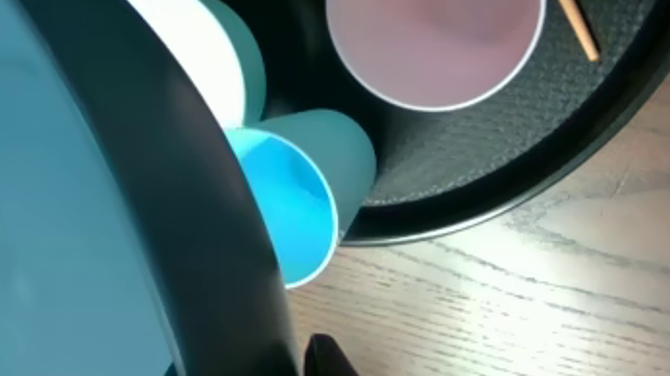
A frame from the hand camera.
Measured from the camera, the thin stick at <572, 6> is 0.278 m away.
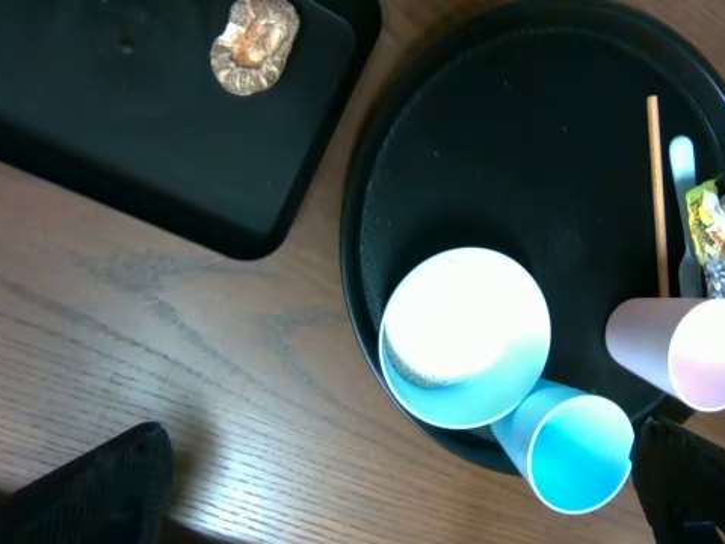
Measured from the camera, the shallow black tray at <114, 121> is 0.315 m away.
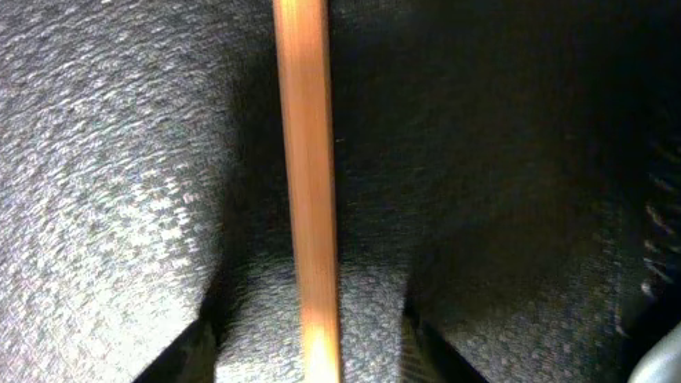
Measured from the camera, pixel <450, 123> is 0.084 m away.
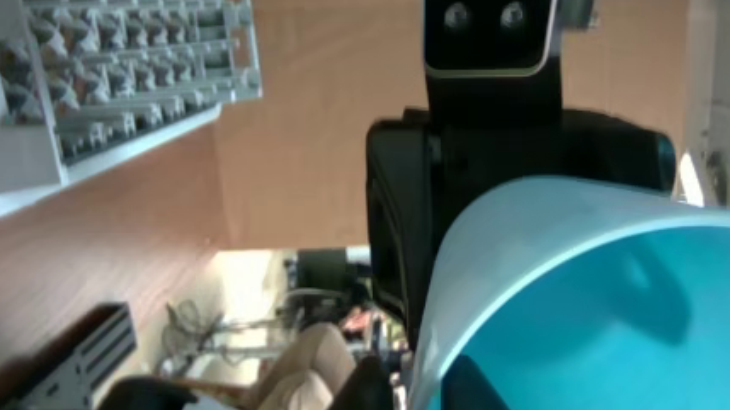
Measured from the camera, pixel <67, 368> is 0.552 m away.
